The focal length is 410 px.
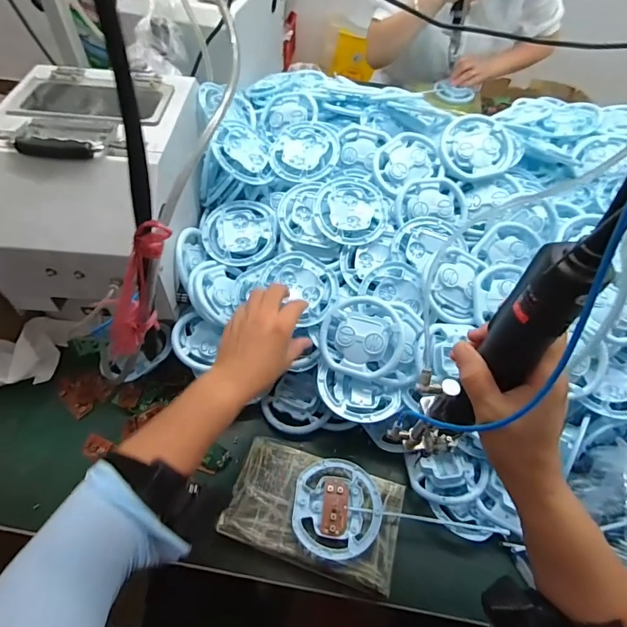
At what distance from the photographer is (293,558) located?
467 mm

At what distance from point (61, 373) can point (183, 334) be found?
20.4cm

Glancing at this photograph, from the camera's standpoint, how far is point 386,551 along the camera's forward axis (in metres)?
0.473

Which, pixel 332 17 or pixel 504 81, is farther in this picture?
pixel 332 17

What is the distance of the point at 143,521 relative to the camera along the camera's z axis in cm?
34.0

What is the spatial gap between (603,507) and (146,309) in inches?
22.31

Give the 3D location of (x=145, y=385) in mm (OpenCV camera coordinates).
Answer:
(-232, 100, 574)

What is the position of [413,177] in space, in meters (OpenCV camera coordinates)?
(0.146, -0.197, 0.604)

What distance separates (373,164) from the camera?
0.608 metres

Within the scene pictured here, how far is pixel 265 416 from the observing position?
0.573 metres

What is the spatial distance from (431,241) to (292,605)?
23.26 inches

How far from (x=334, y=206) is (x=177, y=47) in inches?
16.97

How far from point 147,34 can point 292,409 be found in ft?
2.235

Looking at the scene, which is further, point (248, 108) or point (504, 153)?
point (248, 108)

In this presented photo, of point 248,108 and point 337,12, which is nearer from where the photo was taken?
point 248,108

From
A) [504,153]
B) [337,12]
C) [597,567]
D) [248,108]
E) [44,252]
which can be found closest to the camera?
[597,567]

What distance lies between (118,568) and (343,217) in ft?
1.521

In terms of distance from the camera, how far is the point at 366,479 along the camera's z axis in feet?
1.654

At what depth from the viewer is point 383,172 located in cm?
60.8

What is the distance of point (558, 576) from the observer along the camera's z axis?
0.293m

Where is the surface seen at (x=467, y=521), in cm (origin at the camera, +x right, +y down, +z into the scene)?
(18.6, 25.2, 50.1)

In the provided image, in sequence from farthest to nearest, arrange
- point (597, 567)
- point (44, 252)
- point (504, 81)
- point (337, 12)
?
point (337, 12)
point (504, 81)
point (44, 252)
point (597, 567)

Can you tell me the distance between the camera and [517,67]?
103.8 cm
